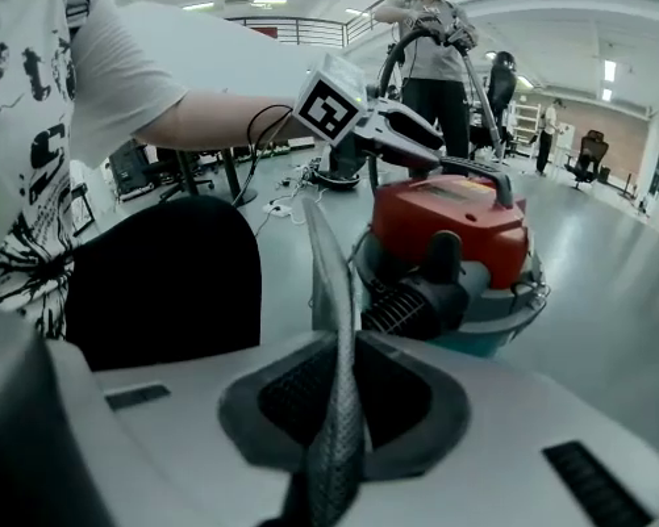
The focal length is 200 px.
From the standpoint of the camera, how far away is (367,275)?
0.274 meters

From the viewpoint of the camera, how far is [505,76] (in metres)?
0.820

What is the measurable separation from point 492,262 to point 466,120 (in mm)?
1084

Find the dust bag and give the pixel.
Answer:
(338,292)

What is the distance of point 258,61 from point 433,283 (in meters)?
4.670

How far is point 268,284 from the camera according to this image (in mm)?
788

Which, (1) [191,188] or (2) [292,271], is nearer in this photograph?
(2) [292,271]

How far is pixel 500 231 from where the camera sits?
0.159 metres

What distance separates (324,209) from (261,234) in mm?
432

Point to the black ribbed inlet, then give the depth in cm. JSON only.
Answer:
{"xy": [426, 287], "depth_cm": 16.5}

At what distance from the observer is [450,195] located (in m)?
0.215

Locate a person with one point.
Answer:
[434, 32]

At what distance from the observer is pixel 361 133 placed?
195 millimetres

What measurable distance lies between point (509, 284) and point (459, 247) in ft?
0.382

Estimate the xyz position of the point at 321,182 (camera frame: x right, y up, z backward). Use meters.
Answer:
(-0.075, 0.693, -1.601)

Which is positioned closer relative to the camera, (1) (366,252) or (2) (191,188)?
(1) (366,252)

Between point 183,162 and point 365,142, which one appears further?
point 183,162

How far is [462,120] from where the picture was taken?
2.410 ft

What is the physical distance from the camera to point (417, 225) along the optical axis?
0.649ft

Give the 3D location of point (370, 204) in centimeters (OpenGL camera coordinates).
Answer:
(27.3, 39.5, -126.9)
